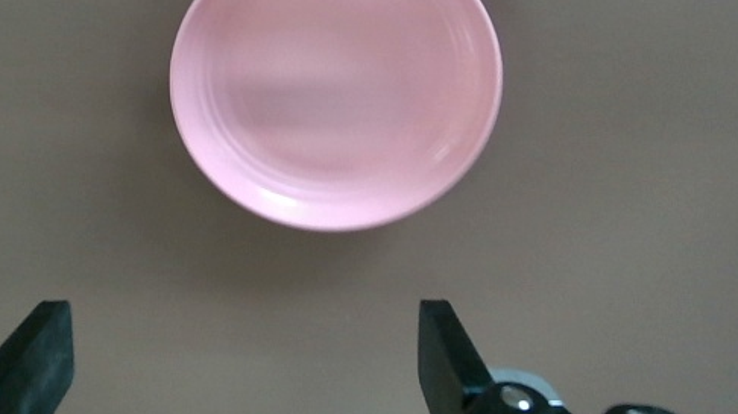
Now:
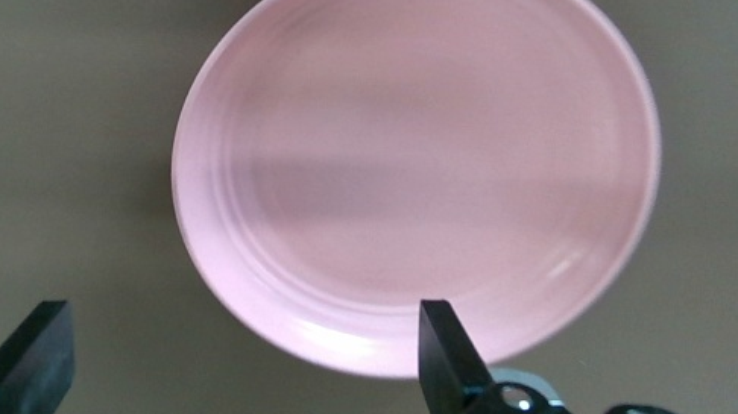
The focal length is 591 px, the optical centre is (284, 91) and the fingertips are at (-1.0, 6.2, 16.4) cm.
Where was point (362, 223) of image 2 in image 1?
[307, 123]
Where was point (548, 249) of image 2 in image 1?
[434, 138]
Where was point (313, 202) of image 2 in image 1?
[272, 110]
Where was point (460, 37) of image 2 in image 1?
out of view
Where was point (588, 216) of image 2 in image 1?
[459, 116]
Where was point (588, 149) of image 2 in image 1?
[456, 70]
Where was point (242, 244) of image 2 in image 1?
[223, 141]
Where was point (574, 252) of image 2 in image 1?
[451, 140]
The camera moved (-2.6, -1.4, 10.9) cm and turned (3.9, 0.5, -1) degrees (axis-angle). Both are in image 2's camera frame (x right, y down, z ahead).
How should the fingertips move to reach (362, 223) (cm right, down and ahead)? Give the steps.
Same point in image 1: (307, 123)
Lens distortion: small
With the camera's turn undone = (307, 123) rotated by (-3.9, -0.5, 1) degrees = (301, 164)
Disparity in x = 301 − 362 = -61 px
Pixels from centre = 301 − 284 = 17 px
Depth = (focal length × move right − pixels from centre × move ahead) ÷ disparity = (591 × (-2.6) − 17 × 10.9) ÷ (-61) = (-1536.6 − 185.3) ÷ (-61) = -1721.9 ÷ (-61) = 28.2 cm
Right of the camera = (x − centre x) × depth ÷ focal length = (362 − 284) × 28.2 ÷ 591 = 3.7 cm
Down from the camera = (y − centre y) × depth ÷ focal length = (223 − 91) × 28.2 ÷ 591 = 6.3 cm
Offset = (right, down, depth) − fingertips = (3.7, 6.3, 28.2) − (-1.0, 6.2, 16.4) = (4.7, 0.1, 11.8) cm
Would closing now pinch that exact spot? no
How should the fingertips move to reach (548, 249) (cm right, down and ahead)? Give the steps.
Same point in image 1: (434, 138)
Lens distortion: small
With the camera's turn undone = (434, 138) rotated by (-3.9, -0.5, 1) degrees = (428, 181)
Disparity in x = 428 − 548 = -120 px
Pixels from centre = 428 − 284 = 144 px
Depth = (focal length × move right − pixels from centre × move ahead) ÷ disparity = (591 × (-2.6) − 144 × 10.9) ÷ (-120) = (-1536.6 − 1569.6) ÷ (-120) = -3106.2 ÷ (-120) = 25.9 cm
Right of the camera ≈ 11.7 cm
Down from the camera ≈ 7.0 cm
Offset = (right, down, depth) − fingertips = (11.7, 7.0, 25.9) − (-1.0, 6.2, 16.4) = (12.7, 0.8, 9.5) cm
Would closing now pinch that exact spot? no
